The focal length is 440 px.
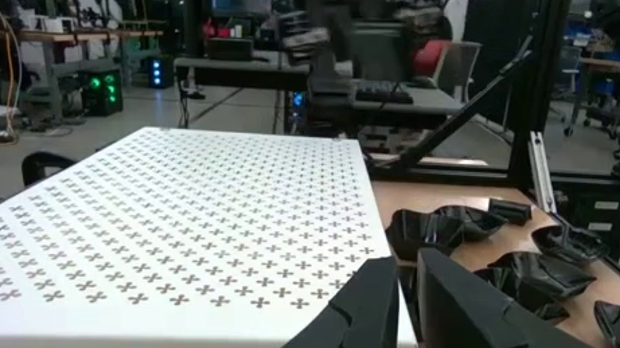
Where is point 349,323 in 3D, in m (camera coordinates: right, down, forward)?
(0.006, 0.023, 0.067)

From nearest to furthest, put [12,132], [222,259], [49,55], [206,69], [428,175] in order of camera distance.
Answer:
[222,259], [428,175], [206,69], [12,132], [49,55]

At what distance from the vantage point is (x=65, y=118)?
477.1 cm

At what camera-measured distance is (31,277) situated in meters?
0.200

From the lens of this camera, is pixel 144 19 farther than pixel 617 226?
Yes

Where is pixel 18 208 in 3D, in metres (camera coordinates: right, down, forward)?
(-0.166, 0.020, 0.269)

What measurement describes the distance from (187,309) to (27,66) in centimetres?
547.9

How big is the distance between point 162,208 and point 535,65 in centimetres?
67.4

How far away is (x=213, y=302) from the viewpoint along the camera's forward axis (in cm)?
18.4

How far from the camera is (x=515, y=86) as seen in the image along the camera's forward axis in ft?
2.427

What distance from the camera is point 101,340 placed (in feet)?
0.545

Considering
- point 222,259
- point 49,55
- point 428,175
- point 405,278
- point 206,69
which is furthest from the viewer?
point 49,55

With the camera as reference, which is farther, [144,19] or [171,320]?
[144,19]

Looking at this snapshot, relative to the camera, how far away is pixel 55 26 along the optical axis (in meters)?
4.617

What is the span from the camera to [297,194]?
12.21 inches

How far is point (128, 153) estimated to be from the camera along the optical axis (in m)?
0.379

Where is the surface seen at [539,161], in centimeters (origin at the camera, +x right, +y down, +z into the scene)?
(39.4, -2.1, 70.3)

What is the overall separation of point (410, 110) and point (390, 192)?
1.687 ft

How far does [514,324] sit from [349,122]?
28.00 inches

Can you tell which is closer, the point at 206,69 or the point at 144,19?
the point at 206,69

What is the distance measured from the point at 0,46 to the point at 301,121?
4.864m

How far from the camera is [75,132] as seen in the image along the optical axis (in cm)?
430.8

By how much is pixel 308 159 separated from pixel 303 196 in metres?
0.093
